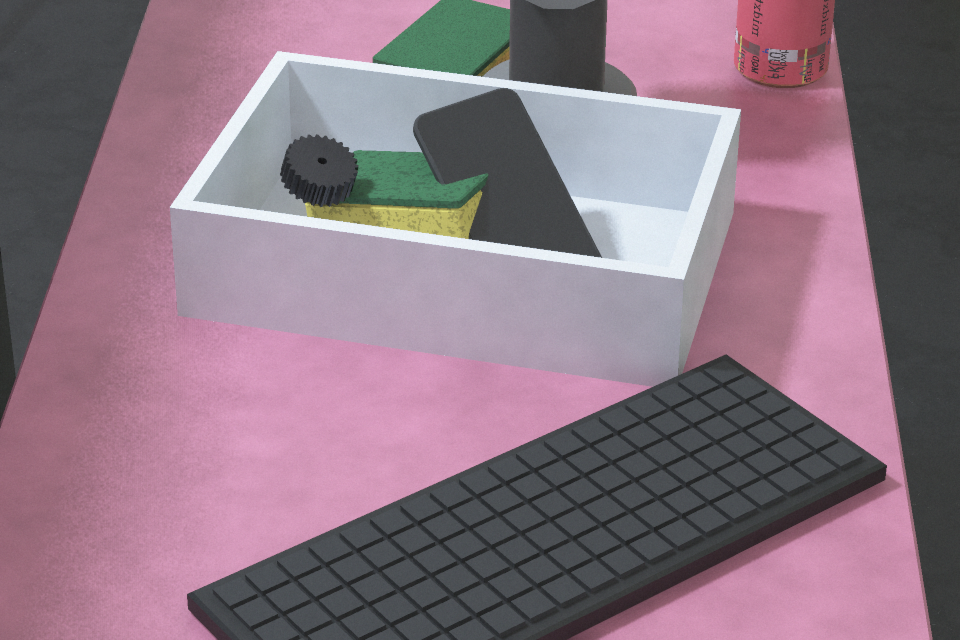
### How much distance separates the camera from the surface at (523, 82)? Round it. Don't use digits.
One hundred fifty-four centimetres.

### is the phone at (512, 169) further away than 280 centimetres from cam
No.

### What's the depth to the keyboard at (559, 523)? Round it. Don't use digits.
One hundred twenty-six centimetres.

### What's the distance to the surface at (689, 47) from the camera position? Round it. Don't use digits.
One hundred seventy-four centimetres.

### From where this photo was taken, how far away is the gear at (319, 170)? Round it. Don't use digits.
One hundred forty-five centimetres.

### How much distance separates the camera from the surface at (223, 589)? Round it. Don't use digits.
One hundred twenty-two centimetres.

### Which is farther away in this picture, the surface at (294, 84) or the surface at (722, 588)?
The surface at (294, 84).

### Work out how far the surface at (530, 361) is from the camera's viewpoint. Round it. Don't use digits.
One hundred forty-one centimetres.

